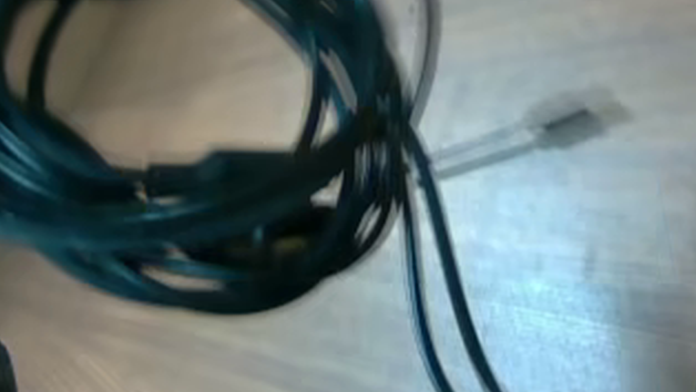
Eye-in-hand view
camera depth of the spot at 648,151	11.6 inches.
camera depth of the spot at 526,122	13.7 inches.
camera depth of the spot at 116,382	20.9 inches.
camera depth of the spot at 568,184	12.5 inches.
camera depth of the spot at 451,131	15.0 inches.
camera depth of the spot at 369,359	14.4 inches.
